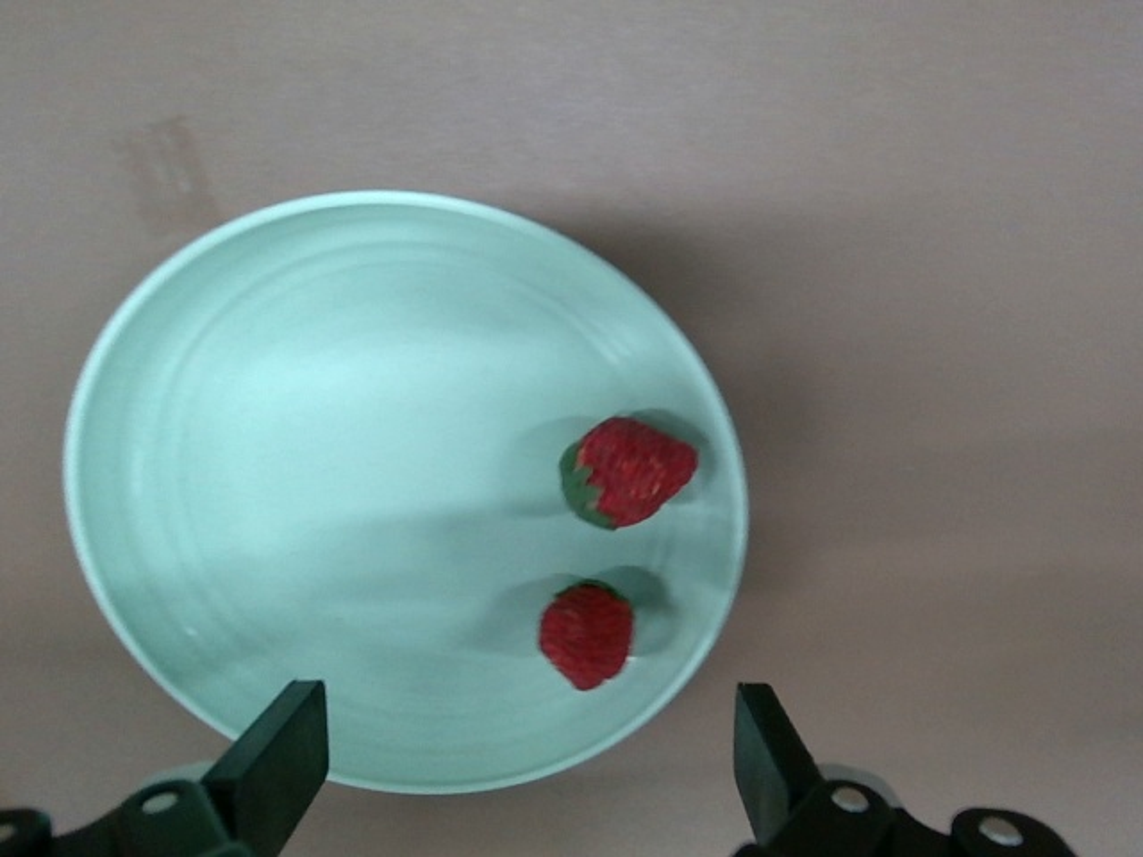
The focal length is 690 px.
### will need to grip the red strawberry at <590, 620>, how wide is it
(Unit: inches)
1.2

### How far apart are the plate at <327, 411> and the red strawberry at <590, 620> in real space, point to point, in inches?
4.2

